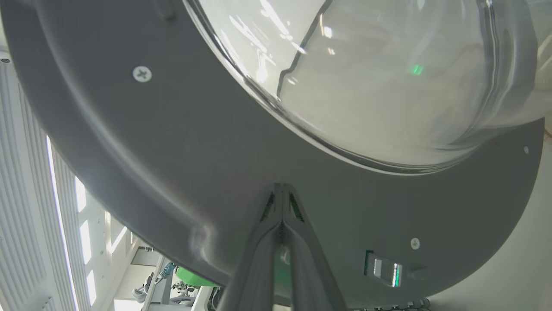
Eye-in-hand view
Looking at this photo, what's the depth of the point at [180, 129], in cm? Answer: 9.6 cm
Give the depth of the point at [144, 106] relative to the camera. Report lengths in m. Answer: 0.093 m
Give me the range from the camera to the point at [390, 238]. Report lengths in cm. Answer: 12.0 cm
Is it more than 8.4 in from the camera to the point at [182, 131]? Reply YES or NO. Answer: NO
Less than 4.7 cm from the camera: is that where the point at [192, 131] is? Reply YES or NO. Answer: NO
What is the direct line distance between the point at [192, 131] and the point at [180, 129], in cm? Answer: 0.5 cm
